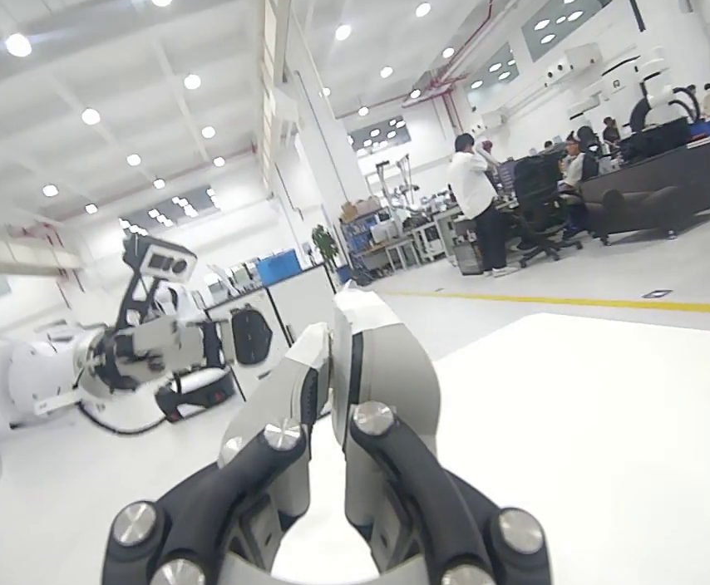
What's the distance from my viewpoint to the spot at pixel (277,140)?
560 cm
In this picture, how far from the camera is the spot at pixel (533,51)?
606 cm
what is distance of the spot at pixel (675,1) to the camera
475 cm
